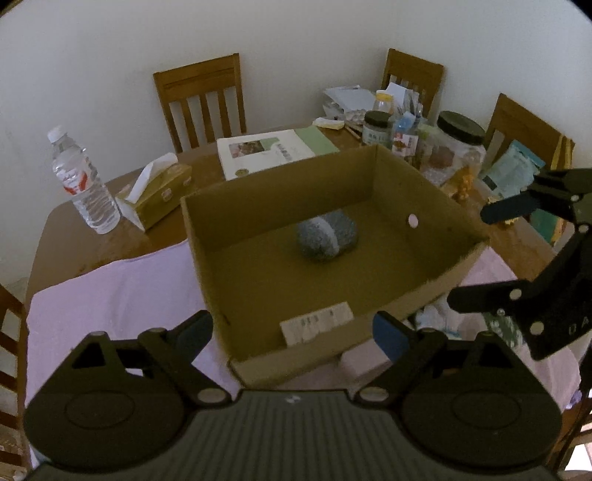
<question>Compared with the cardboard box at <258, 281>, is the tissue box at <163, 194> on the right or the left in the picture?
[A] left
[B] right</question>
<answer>[A]</answer>
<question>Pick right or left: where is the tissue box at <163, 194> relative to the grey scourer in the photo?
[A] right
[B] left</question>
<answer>[B]</answer>
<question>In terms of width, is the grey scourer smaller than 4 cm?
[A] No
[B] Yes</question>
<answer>[A]</answer>
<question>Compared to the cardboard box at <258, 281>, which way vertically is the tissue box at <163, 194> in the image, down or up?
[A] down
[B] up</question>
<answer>[B]</answer>
